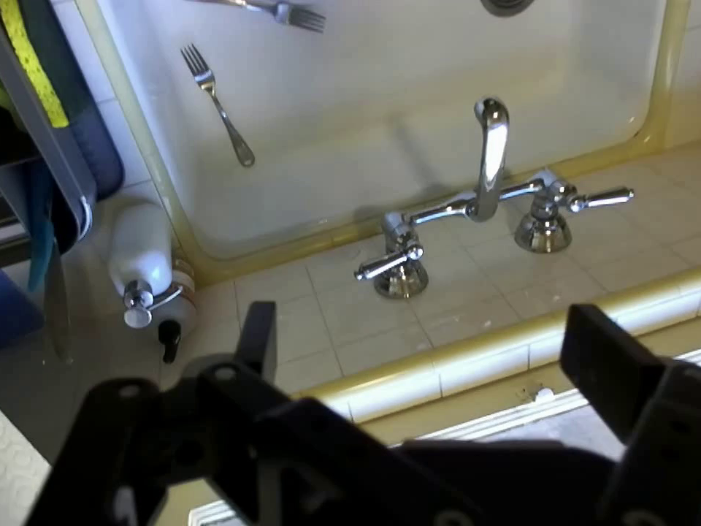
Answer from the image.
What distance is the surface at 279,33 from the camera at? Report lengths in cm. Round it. about 78 centimeters
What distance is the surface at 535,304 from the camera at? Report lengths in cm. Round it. about 65 centimeters
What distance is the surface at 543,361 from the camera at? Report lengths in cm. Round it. about 64 centimeters
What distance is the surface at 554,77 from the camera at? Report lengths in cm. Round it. about 90 centimeters
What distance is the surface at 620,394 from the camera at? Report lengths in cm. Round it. about 14 centimeters
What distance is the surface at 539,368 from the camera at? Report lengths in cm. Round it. about 65 centimeters
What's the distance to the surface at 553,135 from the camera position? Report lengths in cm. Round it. about 86 centimeters
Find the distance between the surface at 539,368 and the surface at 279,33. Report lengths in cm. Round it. about 58 centimeters
